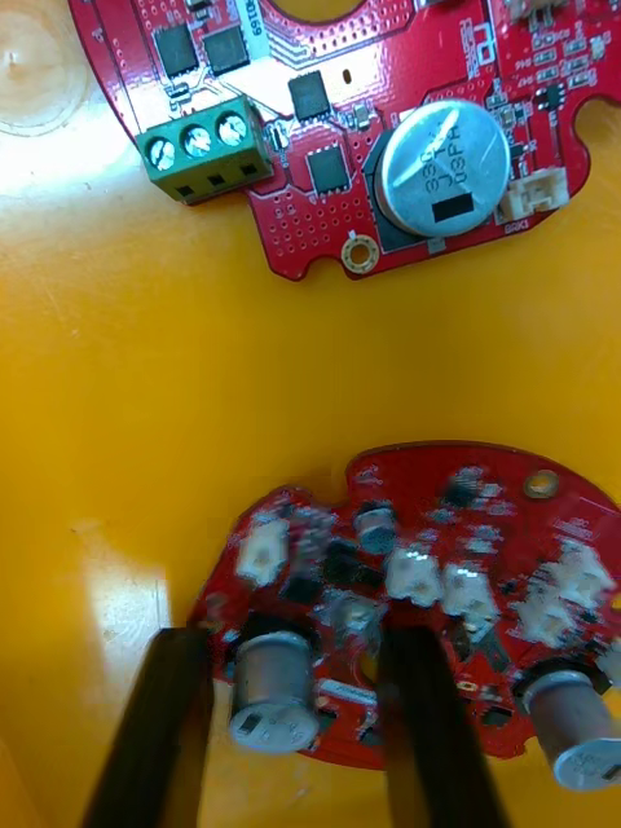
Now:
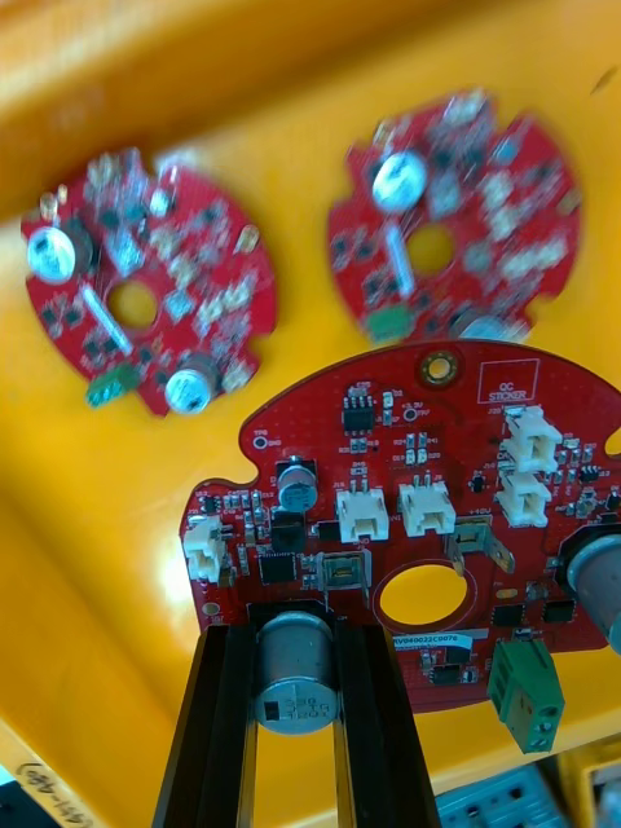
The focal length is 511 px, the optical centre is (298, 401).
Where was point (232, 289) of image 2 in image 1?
out of view
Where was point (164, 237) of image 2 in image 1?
out of view
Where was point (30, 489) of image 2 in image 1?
out of view
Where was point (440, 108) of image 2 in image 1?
out of view
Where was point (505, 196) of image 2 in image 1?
out of view
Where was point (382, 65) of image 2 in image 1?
out of view
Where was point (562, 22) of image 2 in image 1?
out of view
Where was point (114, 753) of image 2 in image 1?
out of view
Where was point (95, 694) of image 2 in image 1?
out of view
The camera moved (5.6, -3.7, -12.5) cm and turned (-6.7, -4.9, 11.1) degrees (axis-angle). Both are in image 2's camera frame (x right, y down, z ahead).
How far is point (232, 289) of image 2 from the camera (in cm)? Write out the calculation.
Same point in image 1: out of view, so can't triangulate
Depth ≈ 18.0 cm
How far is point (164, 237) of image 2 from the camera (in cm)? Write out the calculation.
Same point in image 1: out of view, so can't triangulate
Depth ≈ 17.3 cm
